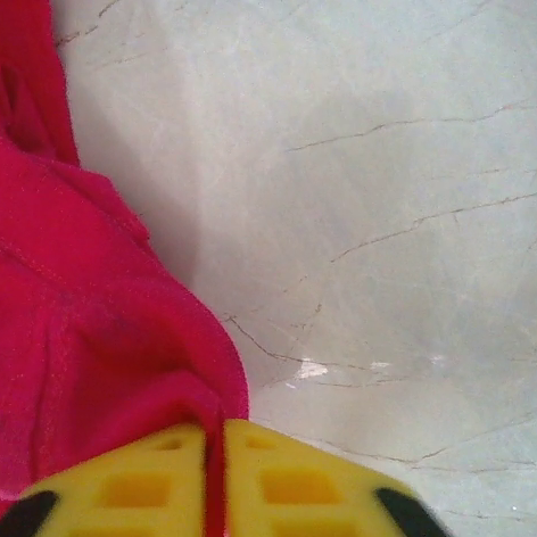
### Verify: TCP axis passes within 2 cm of the red cloth at (24, 338).
no

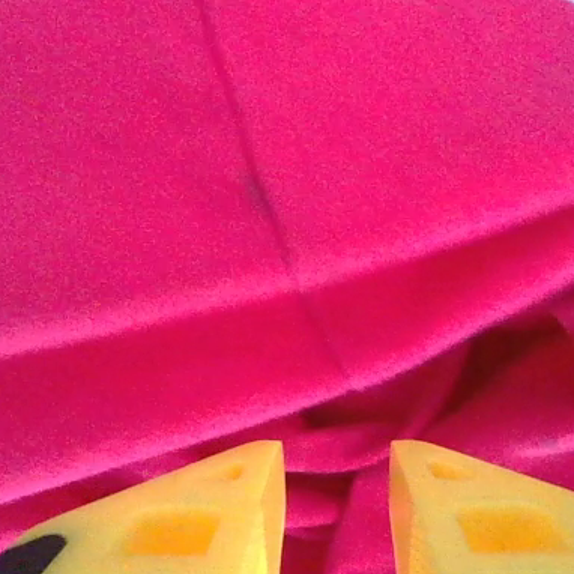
### Verify: TCP axis passes within 3 cm of the red cloth at (223, 110).
no

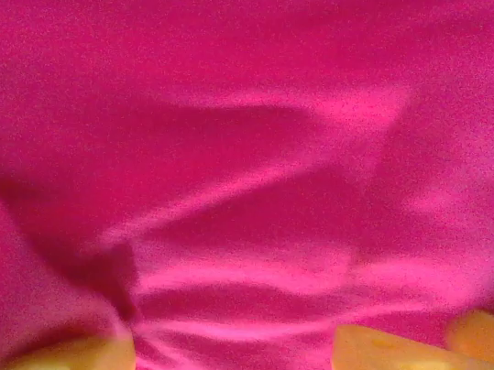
### Verify: TCP axis passes within 2 cm of the red cloth at (302, 157).
no

